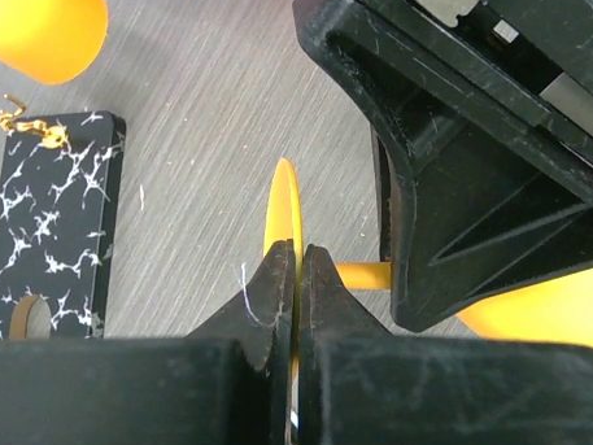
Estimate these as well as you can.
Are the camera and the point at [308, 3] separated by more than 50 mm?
yes

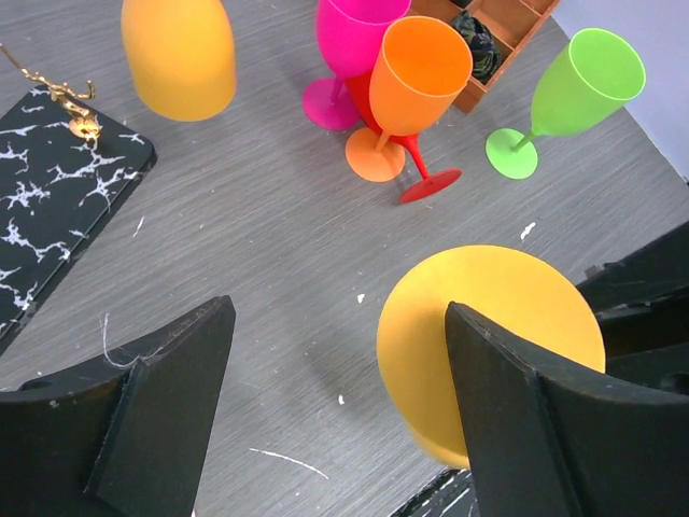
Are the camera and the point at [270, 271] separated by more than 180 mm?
yes

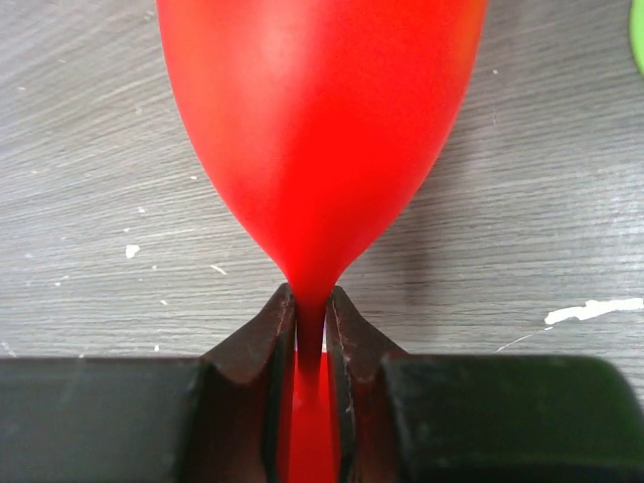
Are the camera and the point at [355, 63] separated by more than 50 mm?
yes

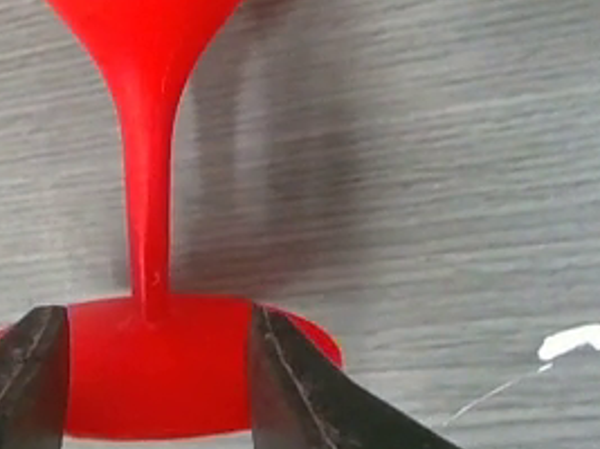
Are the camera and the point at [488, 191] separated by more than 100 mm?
yes

